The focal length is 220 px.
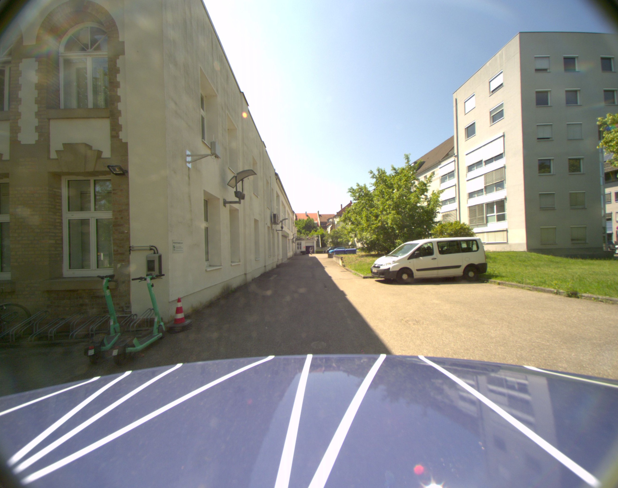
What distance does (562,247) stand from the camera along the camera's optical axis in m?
19.3

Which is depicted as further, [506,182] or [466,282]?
[506,182]

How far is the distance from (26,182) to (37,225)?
92 centimetres

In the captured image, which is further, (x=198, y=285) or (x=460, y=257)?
(x=460, y=257)

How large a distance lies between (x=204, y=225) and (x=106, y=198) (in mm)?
2737

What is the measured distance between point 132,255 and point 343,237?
6246 centimetres

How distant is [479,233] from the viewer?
78.3 feet

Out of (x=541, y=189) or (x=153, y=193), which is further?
(x=541, y=189)

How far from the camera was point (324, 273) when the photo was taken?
46.7 ft

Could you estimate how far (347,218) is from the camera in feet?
67.9

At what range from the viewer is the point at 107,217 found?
453cm

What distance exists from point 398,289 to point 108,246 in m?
8.93

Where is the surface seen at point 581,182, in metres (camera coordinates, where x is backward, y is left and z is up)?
(-19.26, -24.10, 5.69)

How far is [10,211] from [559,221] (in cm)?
3195

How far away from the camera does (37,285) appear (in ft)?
14.7

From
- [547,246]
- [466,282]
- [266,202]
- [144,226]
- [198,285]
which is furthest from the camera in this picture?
[547,246]

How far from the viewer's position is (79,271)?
5.23 metres

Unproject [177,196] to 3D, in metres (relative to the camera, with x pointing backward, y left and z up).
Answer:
(-4.95, 3.03, 1.14)

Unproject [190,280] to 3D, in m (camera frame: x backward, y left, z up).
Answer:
(-5.35, 2.94, -0.85)

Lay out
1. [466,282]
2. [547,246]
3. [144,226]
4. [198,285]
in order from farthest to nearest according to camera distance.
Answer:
[547,246] → [466,282] → [198,285] → [144,226]

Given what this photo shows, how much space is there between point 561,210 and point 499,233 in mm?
4586

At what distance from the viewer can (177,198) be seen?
4921mm

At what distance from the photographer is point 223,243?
297 inches
